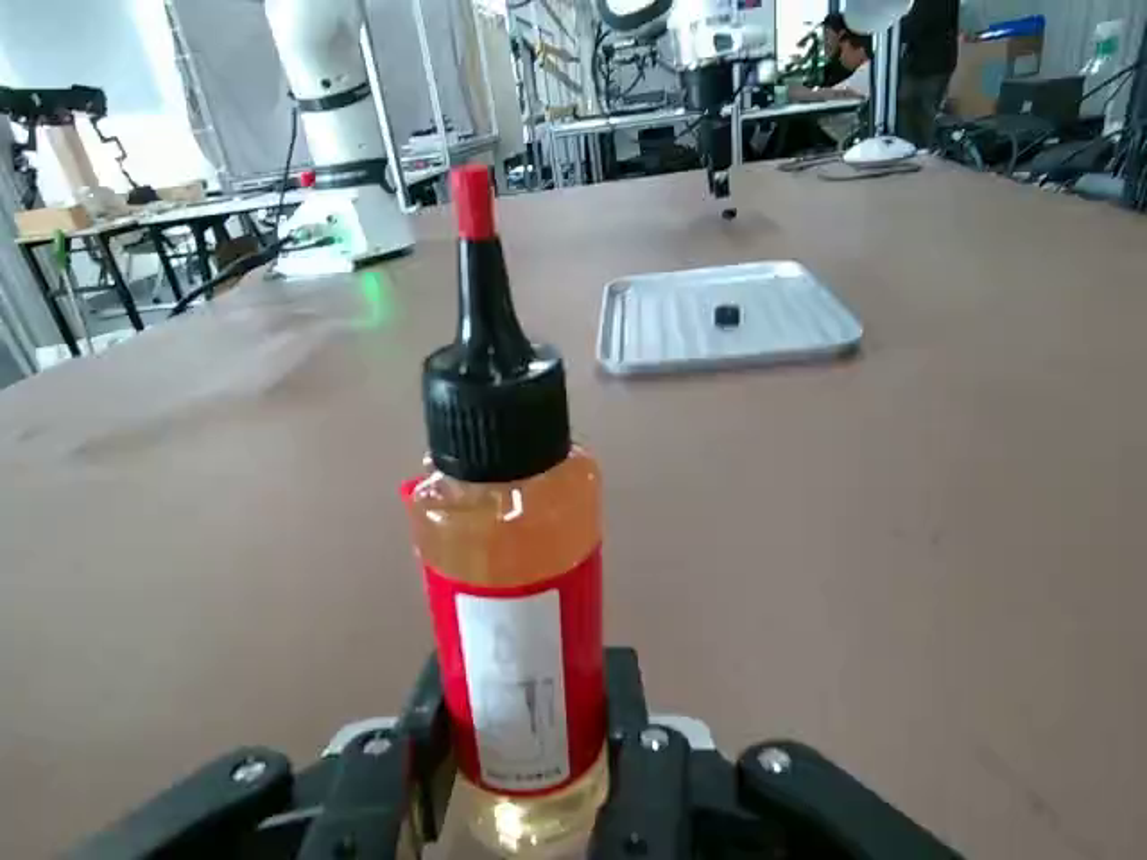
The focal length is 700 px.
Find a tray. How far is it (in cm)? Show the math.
Pixel: (667, 321)
Endpoints: (598, 326), (845, 307)
Apparent span = √((845 - 598)² + (326 - 307)²) = 248 px
Real span ≈ 20.3 cm
Distance = focal length · real span / apparent span = 700 · 20.3 / 248 = 57.3 cm
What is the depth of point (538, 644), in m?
0.111
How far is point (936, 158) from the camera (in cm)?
132.7
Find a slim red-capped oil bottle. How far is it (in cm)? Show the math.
Pixel: (508, 506)
Endpoints: (411, 513), (599, 508)
Apparent span = √((599 - 411)² + (513 - 508)²) = 188 px
Real span ≈ 3.0 cm
Distance = focal length · real span / apparent span = 700 · 3.0 / 188 = 11.2 cm
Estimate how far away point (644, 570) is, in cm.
31.2
